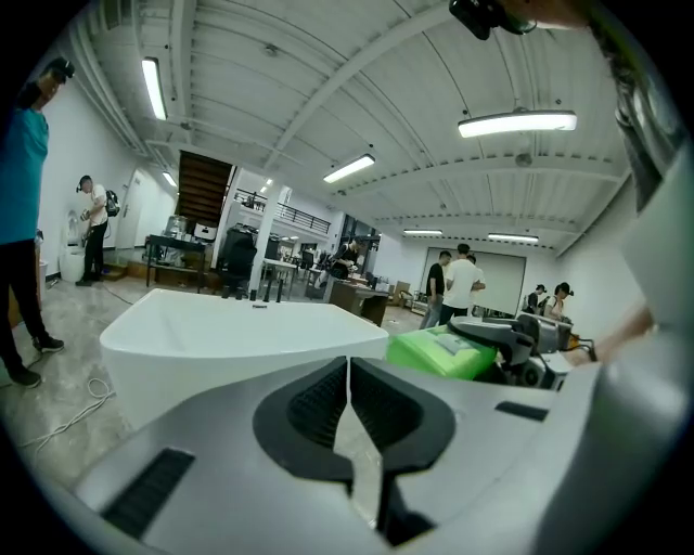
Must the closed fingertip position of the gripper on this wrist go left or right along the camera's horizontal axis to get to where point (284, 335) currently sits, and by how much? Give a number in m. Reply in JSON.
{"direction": "left", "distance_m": 0.312}

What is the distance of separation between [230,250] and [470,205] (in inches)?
208.75

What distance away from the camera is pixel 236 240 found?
121.09 inches

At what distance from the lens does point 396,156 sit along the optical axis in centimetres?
229.4

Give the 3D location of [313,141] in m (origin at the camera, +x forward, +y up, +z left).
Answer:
(2.297, 2.317, 0.544)

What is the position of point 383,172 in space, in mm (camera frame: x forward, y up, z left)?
(2852, 2045, -729)

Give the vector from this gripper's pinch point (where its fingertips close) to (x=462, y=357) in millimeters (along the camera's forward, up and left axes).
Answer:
(21, -25, -106)

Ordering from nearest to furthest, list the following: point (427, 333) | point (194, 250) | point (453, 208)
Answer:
point (427, 333) → point (194, 250) → point (453, 208)

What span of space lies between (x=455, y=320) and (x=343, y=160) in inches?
134.47

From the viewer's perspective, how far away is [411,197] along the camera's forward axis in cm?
351.4

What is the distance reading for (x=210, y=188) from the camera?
3148 mm

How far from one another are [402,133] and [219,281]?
4.044 m

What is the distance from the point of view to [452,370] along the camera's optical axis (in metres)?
0.118

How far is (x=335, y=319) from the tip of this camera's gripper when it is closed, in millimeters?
1148

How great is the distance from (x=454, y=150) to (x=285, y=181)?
354.1cm

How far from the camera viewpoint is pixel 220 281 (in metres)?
2.827

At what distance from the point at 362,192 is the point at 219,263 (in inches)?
141.05

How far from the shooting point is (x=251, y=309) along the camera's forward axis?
98.4 cm

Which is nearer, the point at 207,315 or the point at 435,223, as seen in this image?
the point at 207,315

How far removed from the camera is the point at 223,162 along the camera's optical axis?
291.1 cm

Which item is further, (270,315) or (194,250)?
(194,250)

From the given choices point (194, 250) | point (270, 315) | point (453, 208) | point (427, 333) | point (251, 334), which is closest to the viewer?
point (427, 333)

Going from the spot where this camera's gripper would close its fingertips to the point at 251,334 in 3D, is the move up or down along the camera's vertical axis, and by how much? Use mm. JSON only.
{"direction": "down", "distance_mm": 210}

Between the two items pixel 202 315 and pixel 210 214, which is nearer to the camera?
pixel 202 315

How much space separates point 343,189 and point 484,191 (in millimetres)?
3175

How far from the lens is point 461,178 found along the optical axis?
2282 mm

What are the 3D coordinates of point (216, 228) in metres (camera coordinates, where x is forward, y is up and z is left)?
(3.376, 1.226, 3.223)
